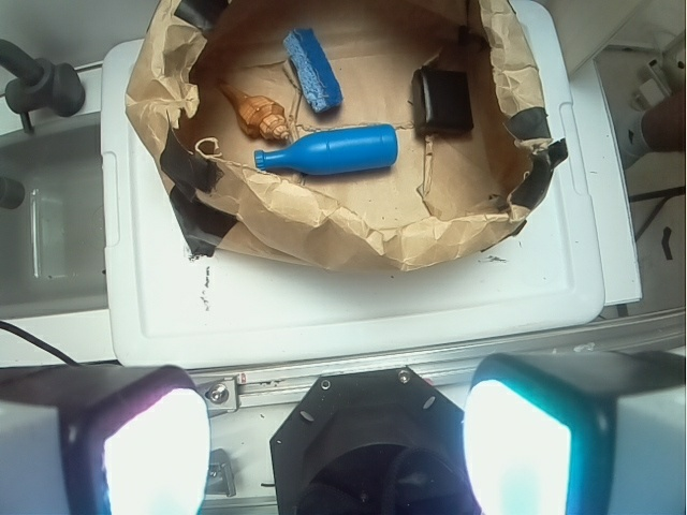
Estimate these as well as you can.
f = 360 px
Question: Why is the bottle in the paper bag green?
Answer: It isn't green; the bottle is blue.

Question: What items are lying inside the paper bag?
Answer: A bottle, a spiral shell, a blue block and a black box-like object

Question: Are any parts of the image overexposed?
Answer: Yes, the bright glowing areas near the bottom on both sides.

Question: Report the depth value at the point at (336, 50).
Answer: 30.1 centimeters.

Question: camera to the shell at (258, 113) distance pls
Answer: 27.8 centimeters.

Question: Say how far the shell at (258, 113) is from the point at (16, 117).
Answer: 28.0 centimeters.

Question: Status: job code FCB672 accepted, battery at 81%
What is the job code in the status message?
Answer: FCB672

